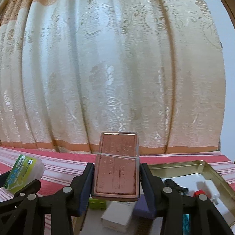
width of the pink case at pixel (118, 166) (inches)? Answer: 1.7in.
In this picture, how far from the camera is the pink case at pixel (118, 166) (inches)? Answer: 4.4in.
